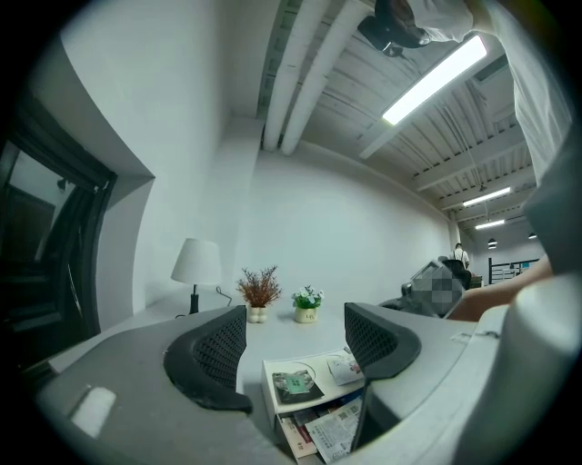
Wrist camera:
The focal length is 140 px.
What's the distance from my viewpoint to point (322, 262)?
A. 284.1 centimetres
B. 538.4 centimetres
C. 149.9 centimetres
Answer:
C.
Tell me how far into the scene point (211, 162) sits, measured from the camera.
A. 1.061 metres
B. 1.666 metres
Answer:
A.
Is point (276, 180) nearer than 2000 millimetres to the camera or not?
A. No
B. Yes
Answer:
B.
